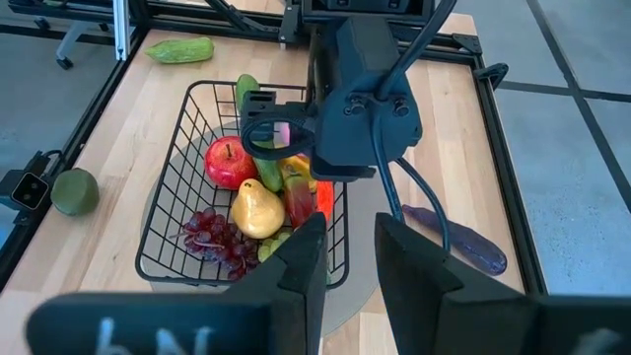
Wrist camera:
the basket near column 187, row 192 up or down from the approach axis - Down
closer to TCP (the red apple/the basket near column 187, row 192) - The red apple
